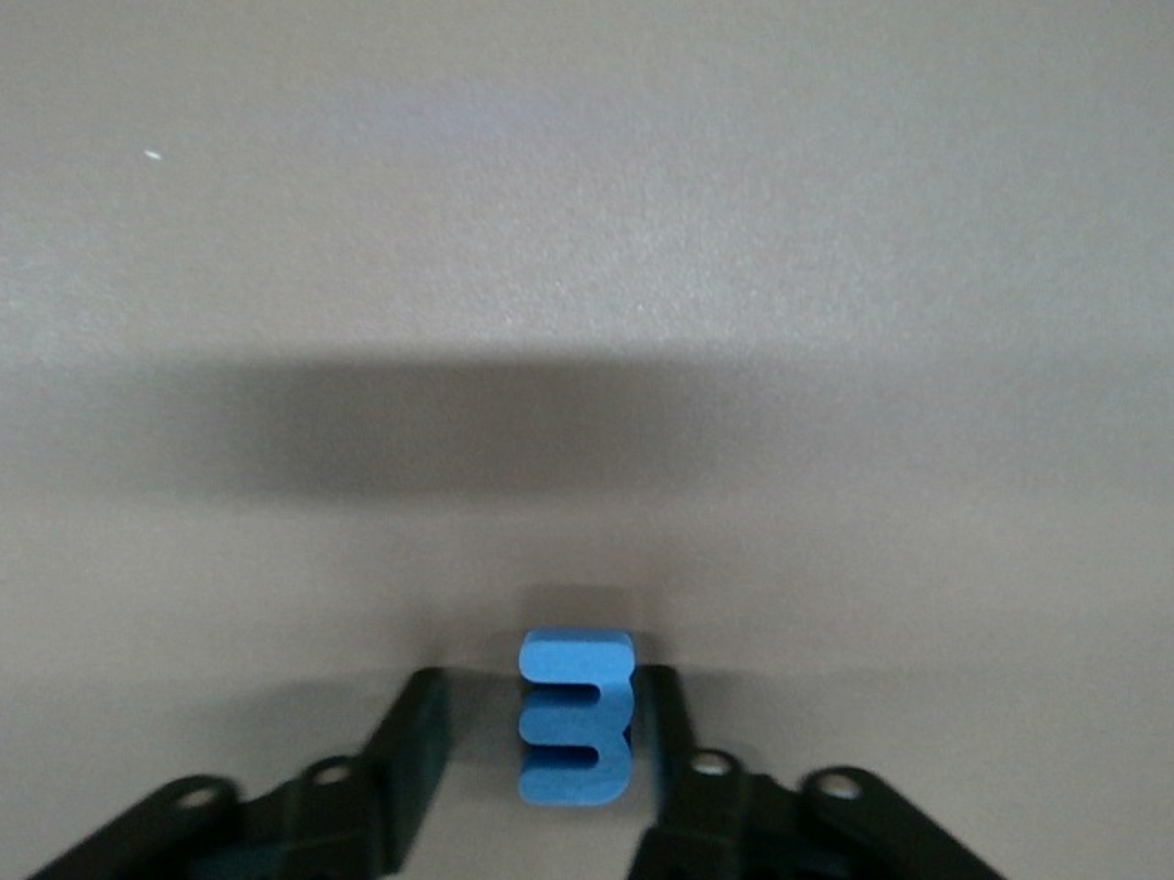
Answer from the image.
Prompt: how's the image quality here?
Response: it's a bit soft and grainy, with dim, uneven light.

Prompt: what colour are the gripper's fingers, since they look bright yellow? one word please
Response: black

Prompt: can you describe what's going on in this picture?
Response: a small blue piece shaped like a 3 or a sideways m sits between the two fingers of a gripper. the rest of the view is a plain greyish surface with a few soft shadows and a tiny pale speck.

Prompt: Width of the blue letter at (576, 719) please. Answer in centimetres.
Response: 2.2

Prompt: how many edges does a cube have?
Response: twelve edges

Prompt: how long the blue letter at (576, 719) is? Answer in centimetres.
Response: 3.7

